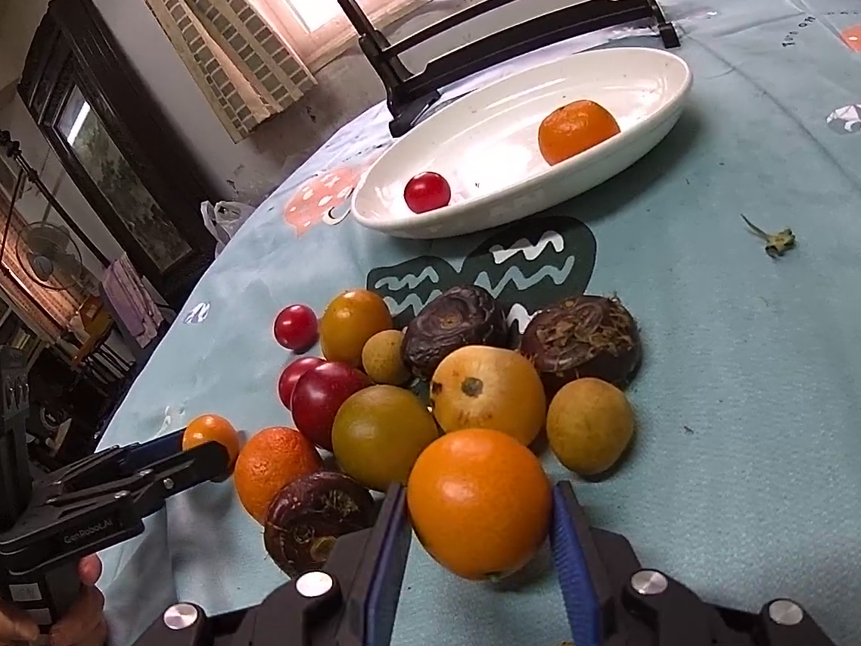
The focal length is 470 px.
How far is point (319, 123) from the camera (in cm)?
122.2
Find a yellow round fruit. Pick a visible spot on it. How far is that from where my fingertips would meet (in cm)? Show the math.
Where the fingertips would meet: pixel (487, 506), depth ~ 12.9 cm
Yellow round fruit: pixel (588, 425), depth ~ 12.8 cm
Forward = object depth - fingertip depth = 12.8 - 12.9 = -0.1 cm
Right of the fingertips ~ 2.8 cm
Down from the fingertips ~ -2.3 cm
Straight-line distance = sqrt(forward**2 + right**2 + down**2) = sqrt((-0.1)**2 + 2.8**2 + (-2.3)**2) = 3.6 cm
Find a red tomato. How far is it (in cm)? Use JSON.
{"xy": [428, 192], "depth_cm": 27.4}
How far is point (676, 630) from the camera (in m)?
0.062
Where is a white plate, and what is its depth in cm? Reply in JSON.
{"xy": [479, 141], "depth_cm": 35.9}
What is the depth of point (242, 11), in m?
0.842
